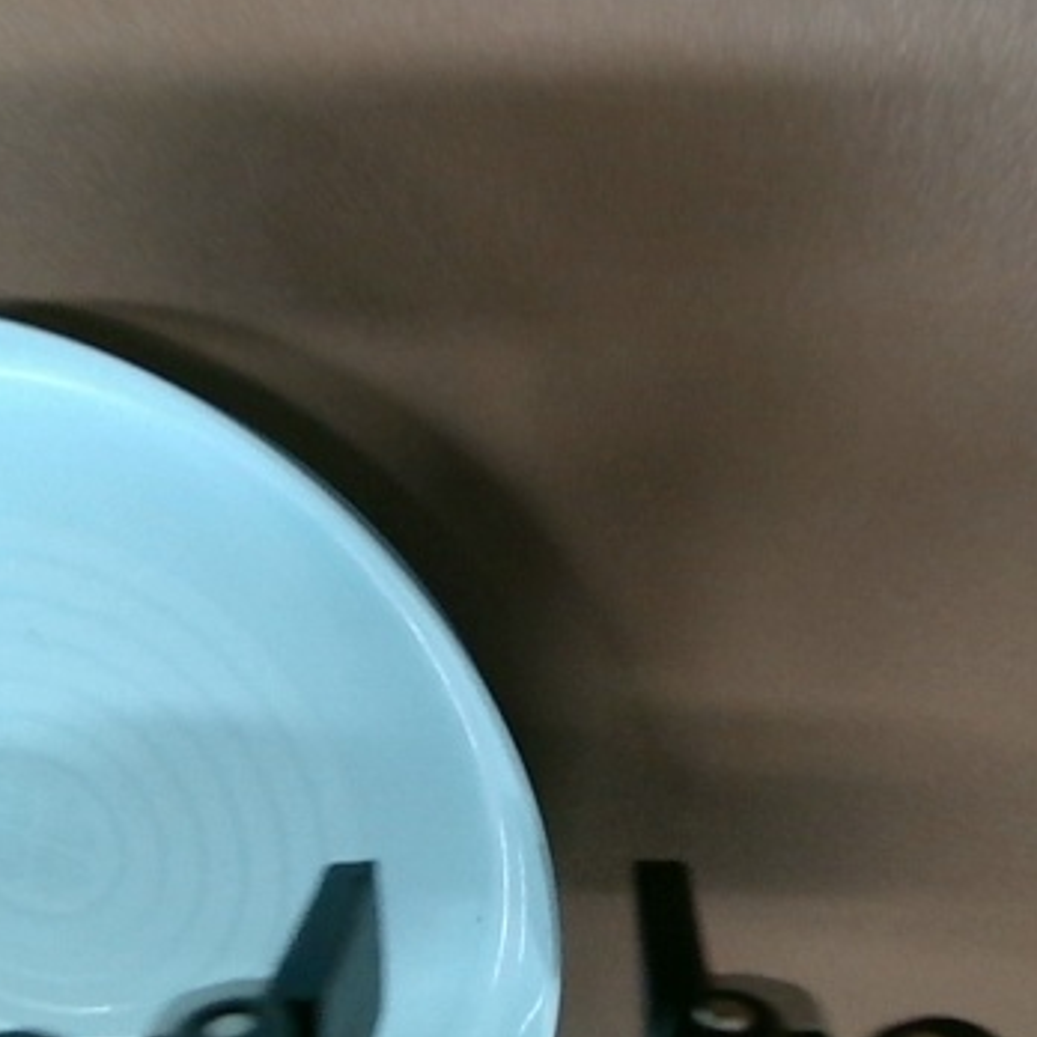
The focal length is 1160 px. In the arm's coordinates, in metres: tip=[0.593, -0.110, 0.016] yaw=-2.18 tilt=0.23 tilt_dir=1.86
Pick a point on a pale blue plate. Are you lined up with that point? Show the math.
Pale blue plate: pixel (25, 680)
Spot straight below the gripper: (518, 878)
Error right in the image ≈ -0.082 m
Error up in the image ≈ 0.025 m
Image right, in the arm's axes = (cos(yaw), sin(yaw)) = (cos(-2.18), sin(-2.18)) = (-0.572, -0.820)
Image up, in the arm's axes = (-sin(yaw), cos(yaw)) = (0.820, -0.572)
Move = error right × image right + error up × image up = -0.082 × (-0.572, -0.820) + 0.025 × (0.820, -0.572) = (0.067, 0.053) m
Target = tip + move = (0.593, -0.110) + (0.067, 0.053) = (0.660, -0.057) m
Length of the move = √(0.067² + 0.053²) = 0.085 m
Lined up (within 0.02 m)? 0.085 ≥ 0.02, so no
